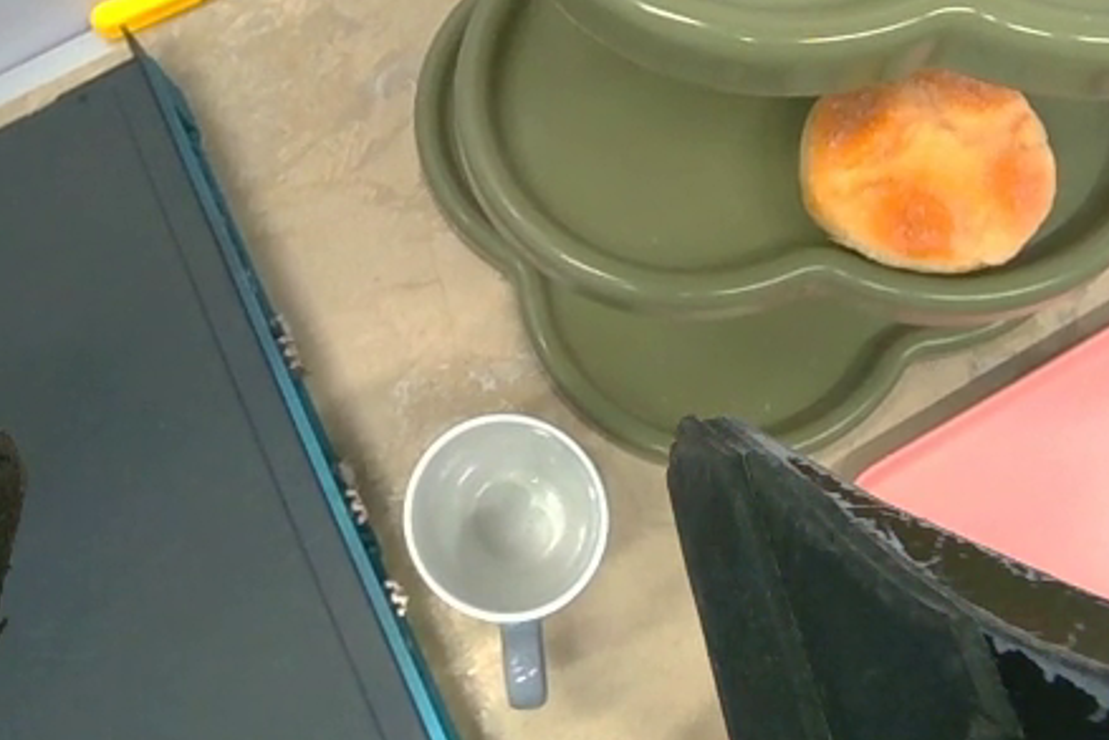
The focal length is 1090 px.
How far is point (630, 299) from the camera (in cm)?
31.8
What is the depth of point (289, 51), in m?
0.521
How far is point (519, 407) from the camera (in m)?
0.460
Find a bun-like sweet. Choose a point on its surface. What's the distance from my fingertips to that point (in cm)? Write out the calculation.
Where the fingertips would meet: pixel (363, 445), depth ≈ 14.8 cm
Bun-like sweet: pixel (928, 173), depth ≈ 29.3 cm
Ahead = object depth - fingertip depth = 29.3 - 14.8 = 14.5 cm
Right of the fingertips ≈ 14.5 cm
Down from the fingertips ≈ -4.9 cm
Straight-line distance = √(ahead² + right² + down²) = √(14.5² + 14.5² + (-4.9)²) = 21.1 cm
